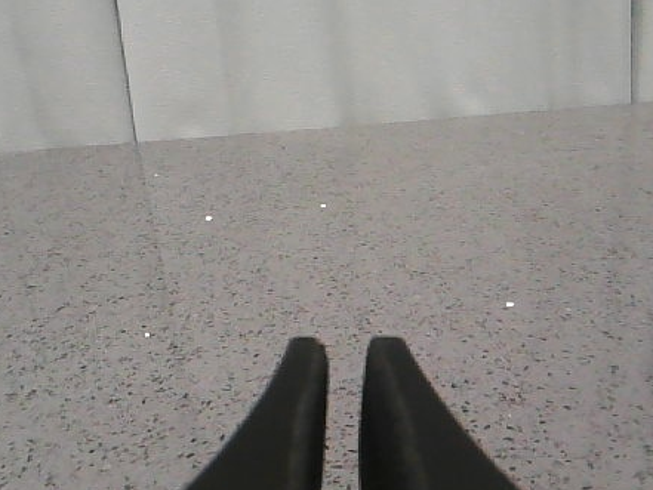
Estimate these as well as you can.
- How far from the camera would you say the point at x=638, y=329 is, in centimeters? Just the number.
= 30.7
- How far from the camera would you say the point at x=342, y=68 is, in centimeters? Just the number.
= 62.4
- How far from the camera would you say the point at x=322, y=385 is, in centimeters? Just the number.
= 9.7
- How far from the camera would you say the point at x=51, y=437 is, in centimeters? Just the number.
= 27.9
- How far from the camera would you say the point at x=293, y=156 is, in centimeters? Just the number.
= 56.1
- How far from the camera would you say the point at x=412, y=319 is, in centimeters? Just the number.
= 33.0
